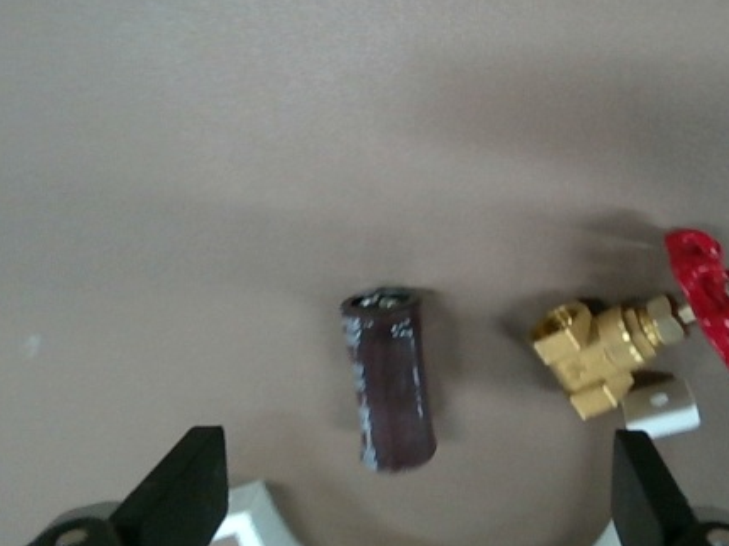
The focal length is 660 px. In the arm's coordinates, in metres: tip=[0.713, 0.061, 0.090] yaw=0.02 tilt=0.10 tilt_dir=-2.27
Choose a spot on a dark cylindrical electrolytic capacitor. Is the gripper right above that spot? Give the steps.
Dark cylindrical electrolytic capacitor: at (391, 379)
Where the gripper would land: (449, 339)
Error right in the image ≈ -0.018 m
Error up in the image ≈ -0.005 m
Image right, in the arm's axes = (cos(yaw), sin(yaw)) = (cos(0.02), sin(0.02)) = (1.000, 0.020)
Image up, in the arm's axes = (-sin(yaw), cos(yaw)) = (-0.020, 1.000)
Move = error right × image right + error up × image up = -0.018 × (1.000, 0.020) + (-0.005) × (-0.020, 1.000) = (-0.018, -0.005) m
New position = tip + move = (0.713, 0.061) + (-0.018, -0.005) = (0.695, 0.056) m
Length of the move = √((-0.018)² + (-0.005)²) = 0.019 m
Lined up (within 0.02 m)? 0.019 < 0.02, so yes
